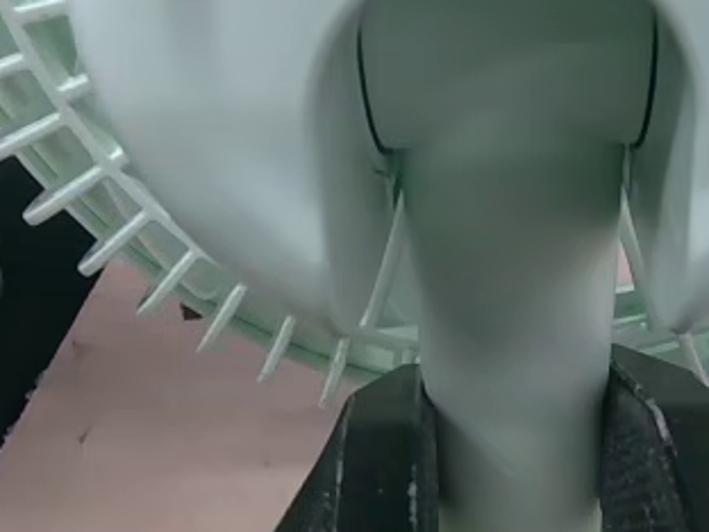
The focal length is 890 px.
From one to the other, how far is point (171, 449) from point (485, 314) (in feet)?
0.69

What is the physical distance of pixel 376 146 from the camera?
2.70 inches

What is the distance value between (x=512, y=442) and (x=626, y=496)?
1.1 cm

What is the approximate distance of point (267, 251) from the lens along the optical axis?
0.06 meters

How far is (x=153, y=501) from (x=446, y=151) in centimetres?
20.9

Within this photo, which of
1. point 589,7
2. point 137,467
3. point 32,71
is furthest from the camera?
point 137,467

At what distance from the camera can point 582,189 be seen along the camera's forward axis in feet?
0.22

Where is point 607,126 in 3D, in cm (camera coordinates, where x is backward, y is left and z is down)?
(-6.4, -1.8, -1.0)

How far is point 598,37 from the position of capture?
0.197ft

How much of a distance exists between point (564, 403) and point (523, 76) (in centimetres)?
3.1

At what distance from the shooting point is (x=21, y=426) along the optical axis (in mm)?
287

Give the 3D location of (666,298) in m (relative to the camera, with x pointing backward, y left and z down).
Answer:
(-0.062, -0.022, 0.002)

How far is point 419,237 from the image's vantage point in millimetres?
73

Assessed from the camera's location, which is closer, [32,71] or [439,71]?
[439,71]

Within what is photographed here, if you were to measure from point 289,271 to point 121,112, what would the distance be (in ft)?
0.05

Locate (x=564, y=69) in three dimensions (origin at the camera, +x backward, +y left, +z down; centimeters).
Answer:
(-6.2, -1.5, -1.4)

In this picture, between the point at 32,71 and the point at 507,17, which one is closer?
the point at 507,17

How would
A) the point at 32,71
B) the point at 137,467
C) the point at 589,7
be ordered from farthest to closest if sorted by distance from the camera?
the point at 137,467 > the point at 32,71 > the point at 589,7

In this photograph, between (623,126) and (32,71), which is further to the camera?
(32,71)

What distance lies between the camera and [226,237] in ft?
0.20

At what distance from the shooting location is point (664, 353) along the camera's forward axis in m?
0.10

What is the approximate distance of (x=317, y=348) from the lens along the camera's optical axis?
0.11 metres
